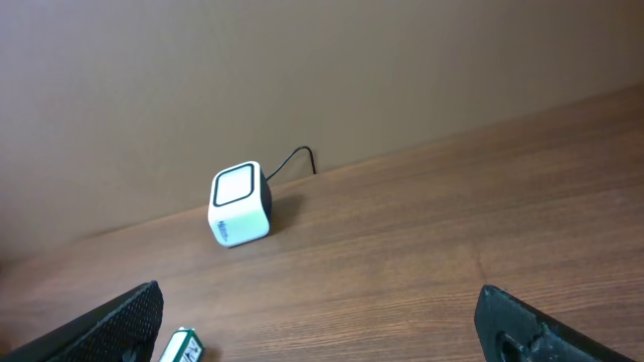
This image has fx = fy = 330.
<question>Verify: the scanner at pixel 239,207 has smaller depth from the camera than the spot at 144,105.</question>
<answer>yes</answer>
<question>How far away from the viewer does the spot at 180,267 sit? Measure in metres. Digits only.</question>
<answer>0.512</answer>
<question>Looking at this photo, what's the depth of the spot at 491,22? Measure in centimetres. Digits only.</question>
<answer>50.1</answer>
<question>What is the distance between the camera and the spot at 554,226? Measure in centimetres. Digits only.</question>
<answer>32.9</answer>
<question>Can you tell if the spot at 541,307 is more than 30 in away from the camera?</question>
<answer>no</answer>
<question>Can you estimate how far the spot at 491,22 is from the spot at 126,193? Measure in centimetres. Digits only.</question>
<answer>77.6</answer>
